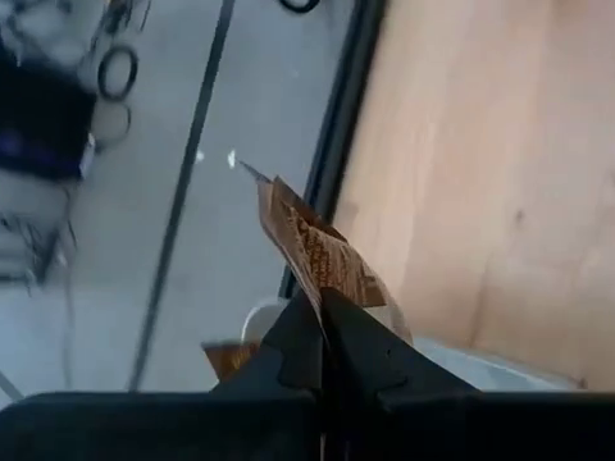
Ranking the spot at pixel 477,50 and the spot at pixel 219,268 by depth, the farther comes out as the spot at pixel 219,268.
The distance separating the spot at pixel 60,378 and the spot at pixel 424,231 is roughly 2.2 metres.
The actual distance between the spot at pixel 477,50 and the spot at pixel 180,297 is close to 1.5 metres.
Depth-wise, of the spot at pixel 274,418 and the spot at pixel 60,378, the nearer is the spot at pixel 274,418.
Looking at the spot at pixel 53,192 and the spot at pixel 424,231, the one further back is the spot at pixel 53,192.
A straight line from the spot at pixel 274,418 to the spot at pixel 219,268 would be 1.5 metres long.
